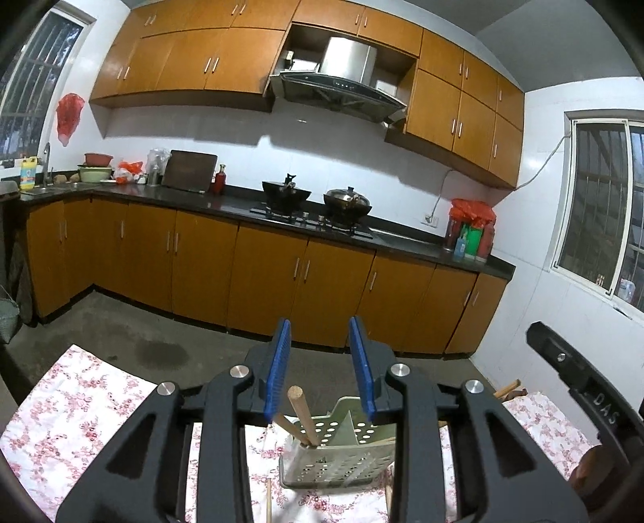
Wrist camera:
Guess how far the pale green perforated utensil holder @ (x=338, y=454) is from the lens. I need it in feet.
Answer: 0.6 ft
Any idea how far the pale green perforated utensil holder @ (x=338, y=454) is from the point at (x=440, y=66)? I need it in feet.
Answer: 6.7 ft
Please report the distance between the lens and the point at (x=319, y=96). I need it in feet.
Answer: 4.4 ft
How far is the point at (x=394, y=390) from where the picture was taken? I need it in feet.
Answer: 0.2 ft
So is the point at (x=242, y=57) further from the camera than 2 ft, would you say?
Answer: Yes
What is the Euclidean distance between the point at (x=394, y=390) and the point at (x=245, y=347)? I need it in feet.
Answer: 4.8 ft
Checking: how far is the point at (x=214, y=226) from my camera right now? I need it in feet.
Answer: 4.0 ft
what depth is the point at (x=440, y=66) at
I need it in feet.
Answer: 3.9 ft
